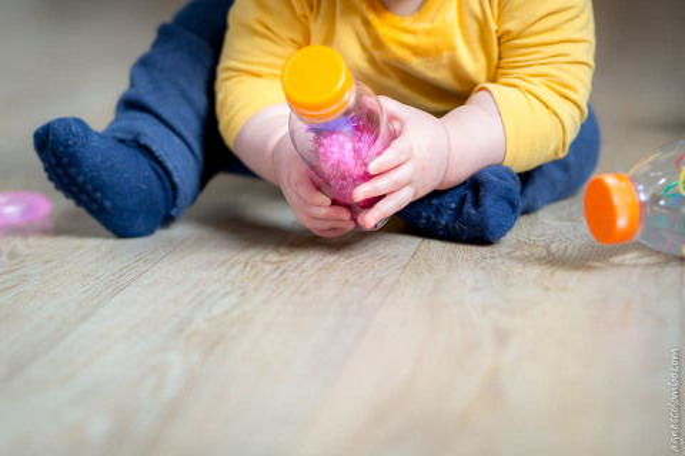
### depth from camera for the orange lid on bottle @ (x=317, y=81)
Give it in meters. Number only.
0.68

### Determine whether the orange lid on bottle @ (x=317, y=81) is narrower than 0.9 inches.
No

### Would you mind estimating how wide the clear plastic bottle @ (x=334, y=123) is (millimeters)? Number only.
56

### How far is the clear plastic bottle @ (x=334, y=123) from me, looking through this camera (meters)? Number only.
0.72

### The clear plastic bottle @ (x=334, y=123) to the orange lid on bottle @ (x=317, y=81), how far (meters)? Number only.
0.04

